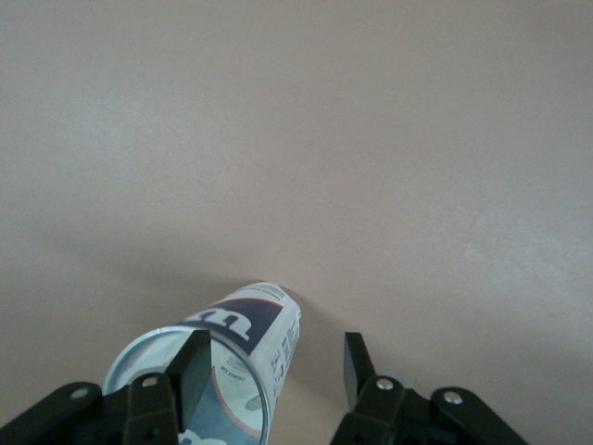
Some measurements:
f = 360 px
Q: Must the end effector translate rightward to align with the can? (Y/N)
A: N
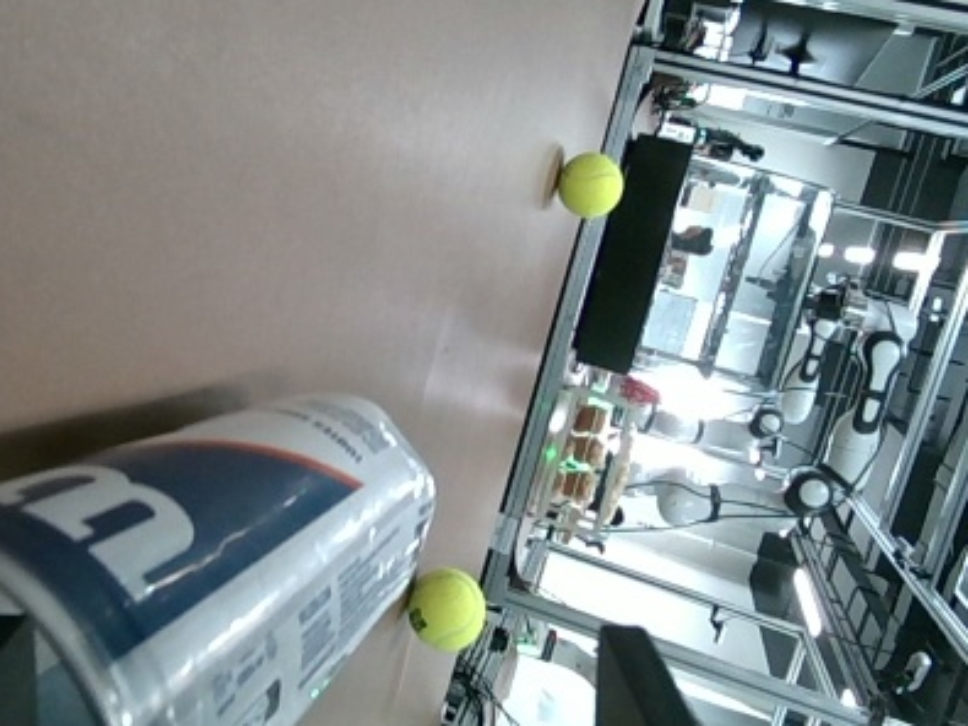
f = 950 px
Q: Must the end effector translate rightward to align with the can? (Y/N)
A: N
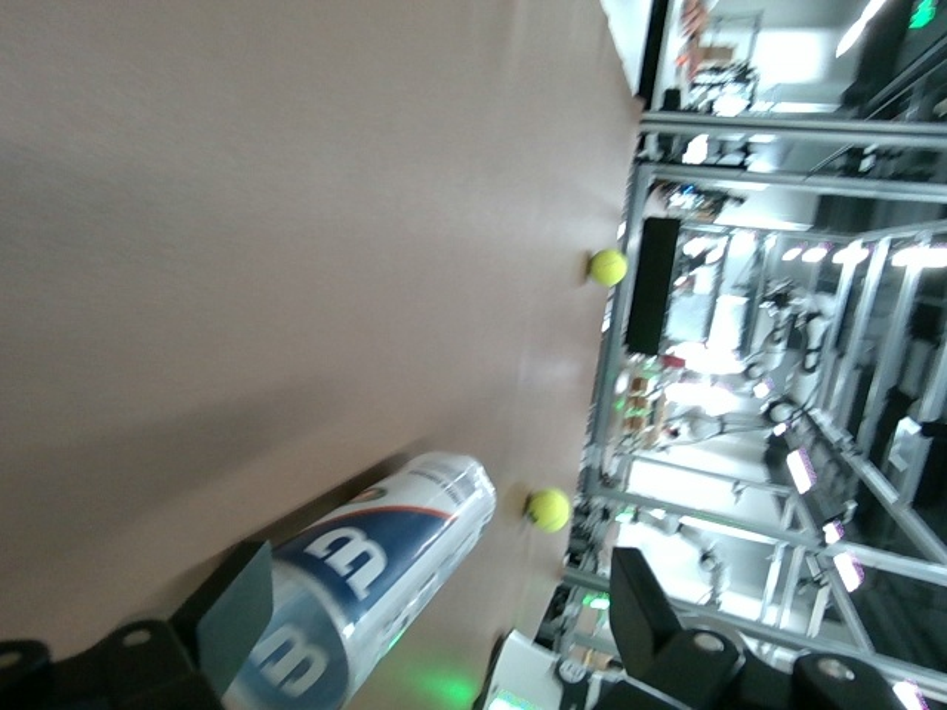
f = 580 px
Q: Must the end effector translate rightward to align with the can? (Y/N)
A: N
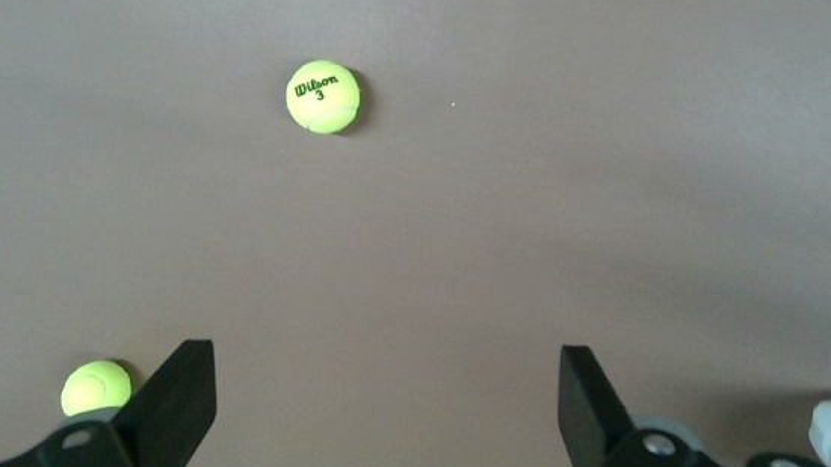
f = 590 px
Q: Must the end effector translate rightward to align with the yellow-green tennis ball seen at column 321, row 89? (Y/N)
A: N
